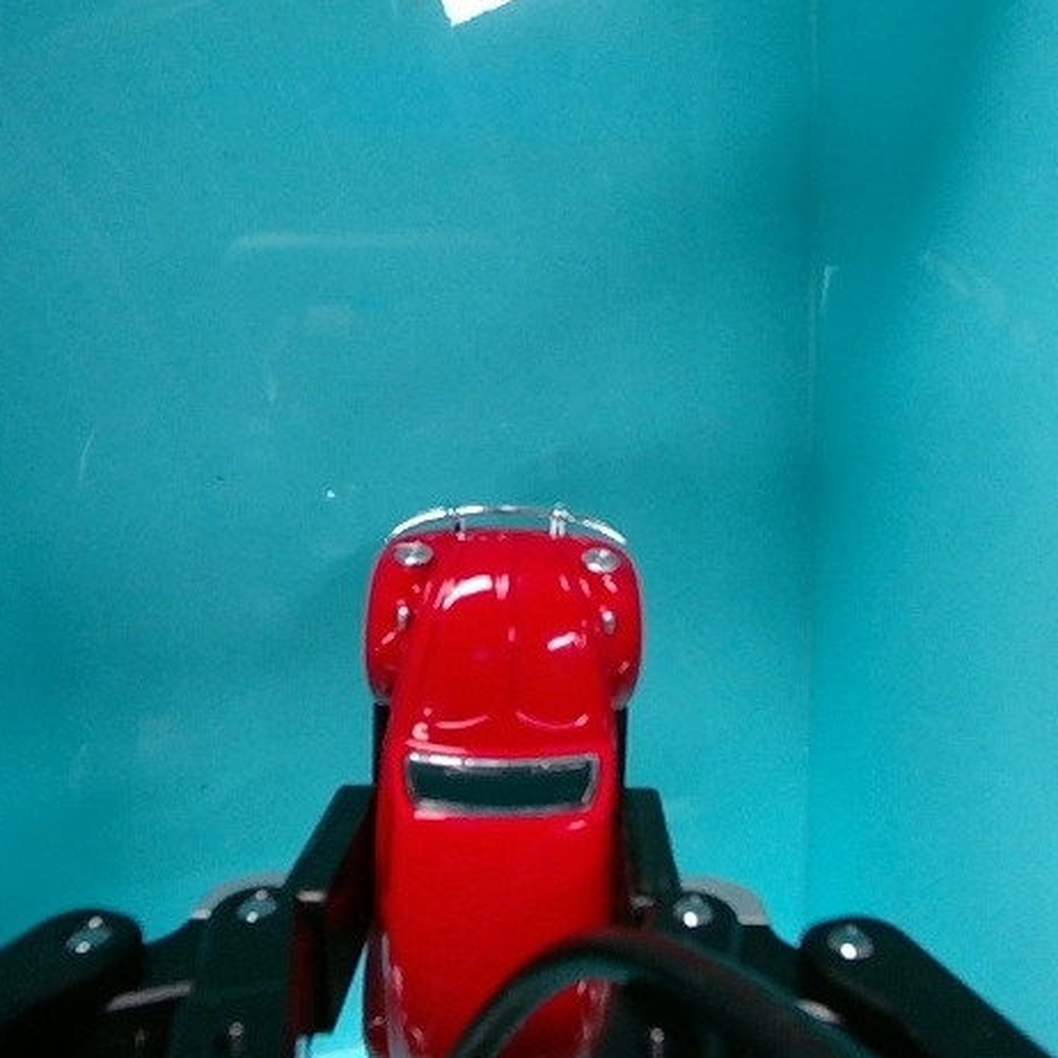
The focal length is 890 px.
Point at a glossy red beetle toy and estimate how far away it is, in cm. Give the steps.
Pixel: (504, 608)
Endpoints: (379, 783), (619, 783)
Size in pixels = 619 - 379 = 240 px
Actual size ≈ 3.6 cm
Depth = focal length · actual size / size in pixels = 890 · 3.6 / 240 = 13.3 cm
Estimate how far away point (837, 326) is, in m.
0.19
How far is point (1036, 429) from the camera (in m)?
0.15
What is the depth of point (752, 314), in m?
0.19
